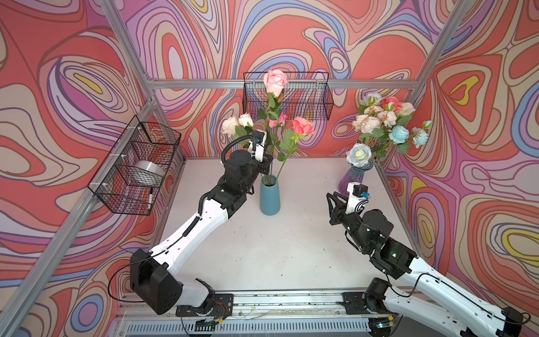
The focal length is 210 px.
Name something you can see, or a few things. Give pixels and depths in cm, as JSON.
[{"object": "teal ceramic cylinder vase", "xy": [270, 205], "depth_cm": 99.1}, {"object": "white blue-edged rose stem", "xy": [360, 154], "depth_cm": 72.0}, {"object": "cream pink rose stem", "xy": [404, 113], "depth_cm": 83.2}, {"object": "teal peony flower stem", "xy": [399, 134], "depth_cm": 79.6}, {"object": "silver tape roll", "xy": [153, 173], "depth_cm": 71.6}]
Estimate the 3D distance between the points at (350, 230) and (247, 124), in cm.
49.0
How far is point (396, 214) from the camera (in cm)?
100.9
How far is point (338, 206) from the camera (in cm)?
61.8
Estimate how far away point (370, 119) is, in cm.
82.4
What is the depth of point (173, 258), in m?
0.415
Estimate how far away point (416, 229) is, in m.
0.964
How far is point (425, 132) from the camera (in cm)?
78.6
